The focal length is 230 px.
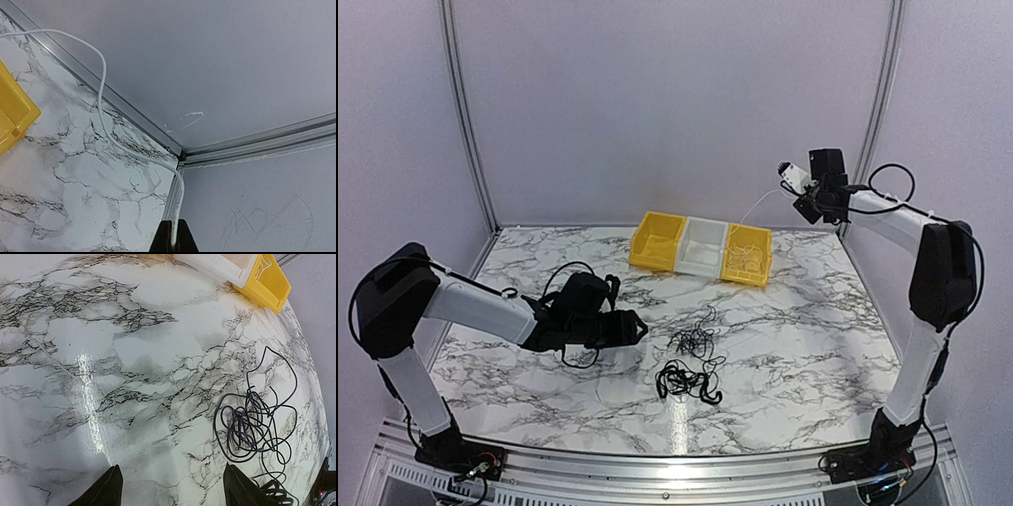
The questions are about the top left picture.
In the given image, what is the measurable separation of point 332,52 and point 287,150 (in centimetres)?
18.8

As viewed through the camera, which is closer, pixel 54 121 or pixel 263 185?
pixel 54 121

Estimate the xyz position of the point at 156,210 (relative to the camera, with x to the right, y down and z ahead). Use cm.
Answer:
(-2.1, 14.6, 38.1)

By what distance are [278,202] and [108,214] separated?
0.853ft

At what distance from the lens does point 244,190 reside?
1.225ft

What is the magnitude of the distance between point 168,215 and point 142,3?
1.137ft

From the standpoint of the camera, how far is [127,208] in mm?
341

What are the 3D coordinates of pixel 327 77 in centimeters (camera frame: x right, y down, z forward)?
(21.3, -6.2, 24.8)

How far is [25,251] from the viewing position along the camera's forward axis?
0.213 metres

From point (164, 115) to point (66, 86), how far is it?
178 mm

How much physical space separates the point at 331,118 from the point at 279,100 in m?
0.098

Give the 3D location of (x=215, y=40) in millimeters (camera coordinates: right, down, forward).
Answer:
(57, -102, 256)

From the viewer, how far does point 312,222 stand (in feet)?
0.855

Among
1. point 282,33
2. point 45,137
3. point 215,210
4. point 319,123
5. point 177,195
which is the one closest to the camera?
point 282,33

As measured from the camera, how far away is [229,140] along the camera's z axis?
42.3 centimetres

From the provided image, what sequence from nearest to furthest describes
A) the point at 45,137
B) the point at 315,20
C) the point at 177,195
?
the point at 315,20, the point at 45,137, the point at 177,195

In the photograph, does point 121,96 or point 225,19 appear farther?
point 121,96

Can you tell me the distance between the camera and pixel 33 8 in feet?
0.881

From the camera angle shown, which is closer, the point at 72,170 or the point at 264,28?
the point at 264,28

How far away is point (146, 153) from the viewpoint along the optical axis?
0.400 meters

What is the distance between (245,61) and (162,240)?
0.822 feet

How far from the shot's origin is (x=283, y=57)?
0.816 feet

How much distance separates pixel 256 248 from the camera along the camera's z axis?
0.970 feet
